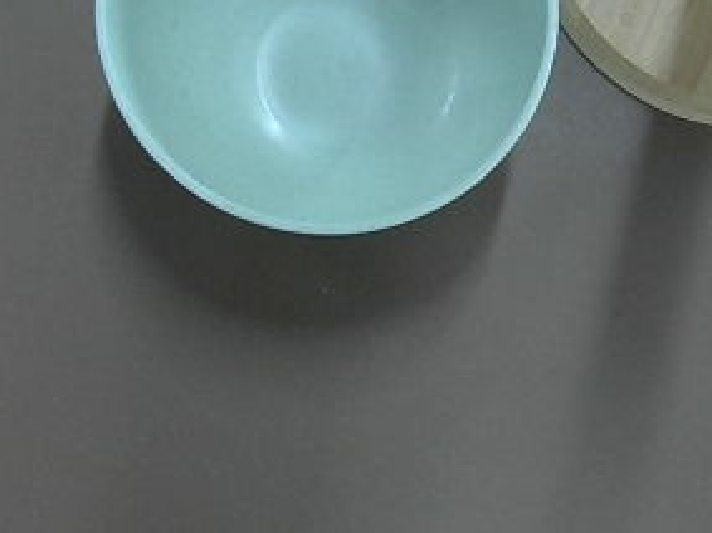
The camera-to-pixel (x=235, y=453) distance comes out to 38.2 cm.
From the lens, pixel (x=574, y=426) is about 37.9 cm away.
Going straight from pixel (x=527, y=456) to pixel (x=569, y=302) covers 5.3 cm.
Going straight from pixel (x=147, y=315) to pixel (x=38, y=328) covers 3.5 cm.
